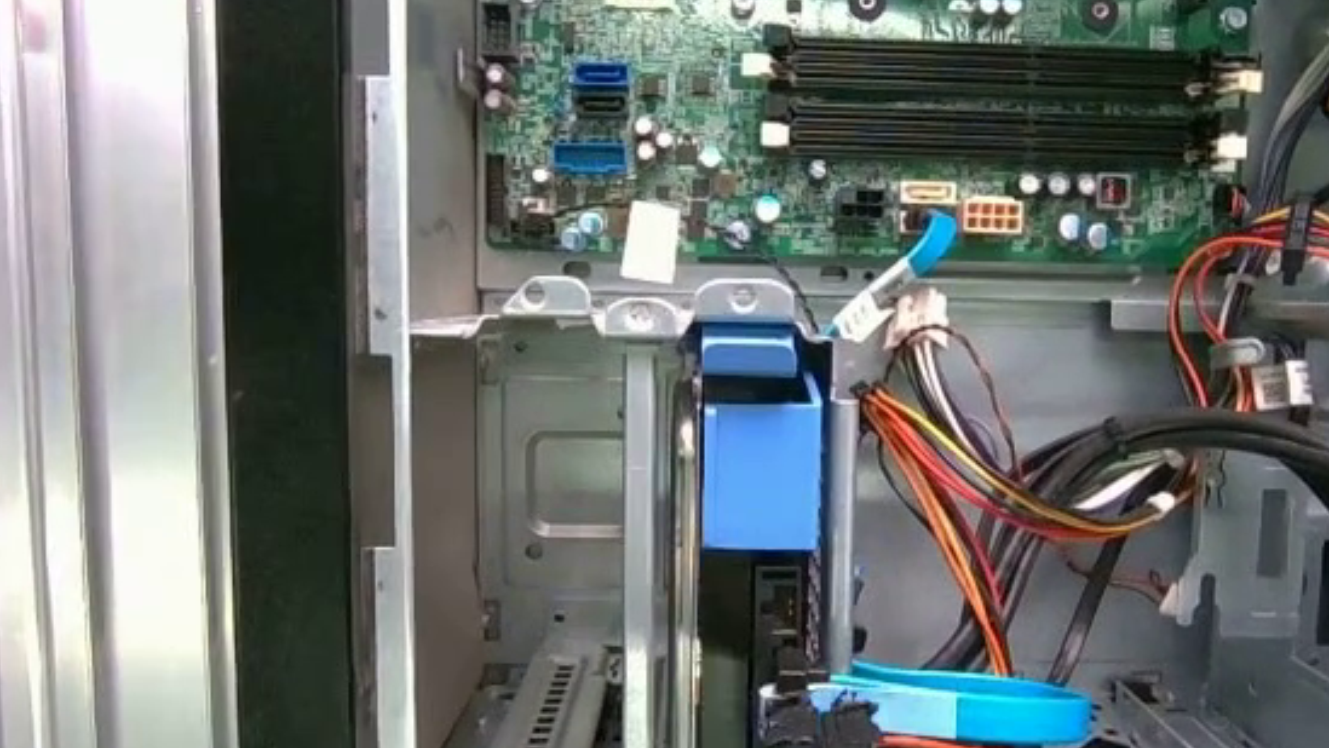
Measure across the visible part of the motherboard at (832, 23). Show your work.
True span ≈ 24.4 cm
Edges: (481, 17), (1248, 31)
Apparent span = √((1248 - 481)² + (31 - 17)²) = 767 px
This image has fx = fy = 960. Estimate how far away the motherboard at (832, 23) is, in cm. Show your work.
Depth = focal length · true span / apparent span = 960 · 24.4 / 767 = 30.5 cm
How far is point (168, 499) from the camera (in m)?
0.325
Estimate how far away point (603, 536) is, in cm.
32.7
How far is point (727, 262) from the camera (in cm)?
30.9
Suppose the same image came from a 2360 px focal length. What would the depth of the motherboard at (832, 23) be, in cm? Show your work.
Depth = focal length · true span / apparent span = 2360 · 24.4 / 767 = 75.1 cm
